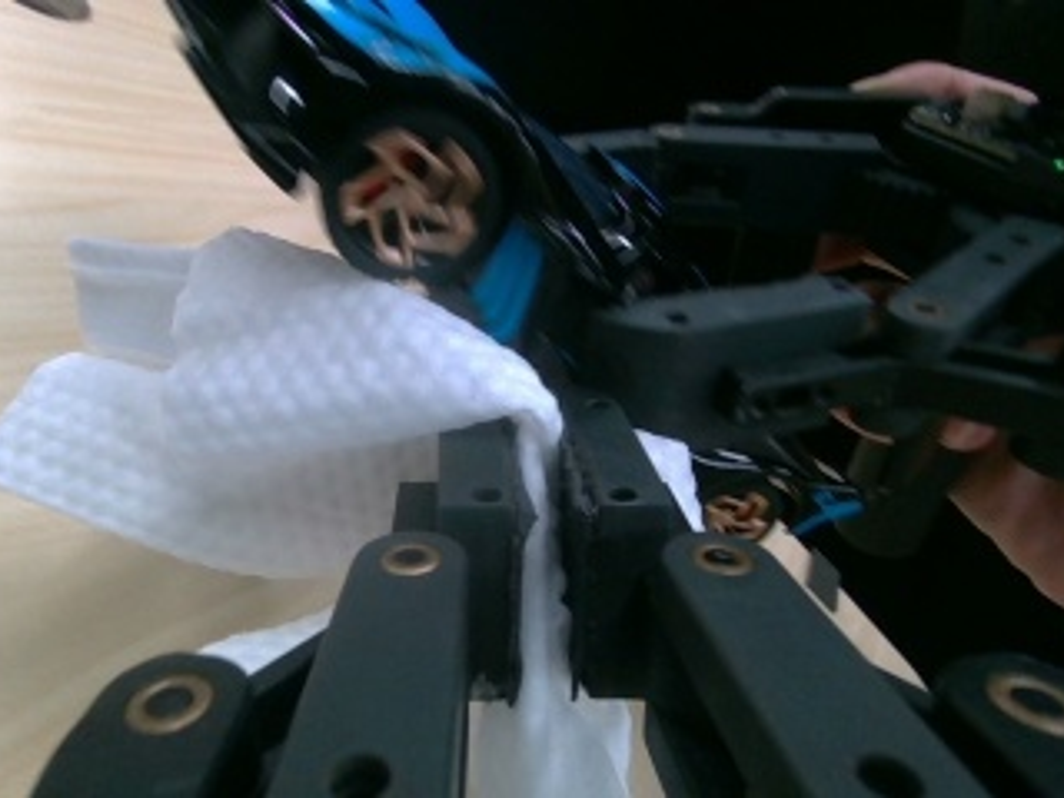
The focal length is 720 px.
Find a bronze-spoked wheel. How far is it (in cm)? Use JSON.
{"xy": [413, 187], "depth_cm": 8.9}
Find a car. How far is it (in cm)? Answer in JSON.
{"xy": [354, 101], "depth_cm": 8.3}
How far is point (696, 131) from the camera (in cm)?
16.3
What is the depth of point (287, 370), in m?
0.10
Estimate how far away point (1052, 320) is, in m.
0.12
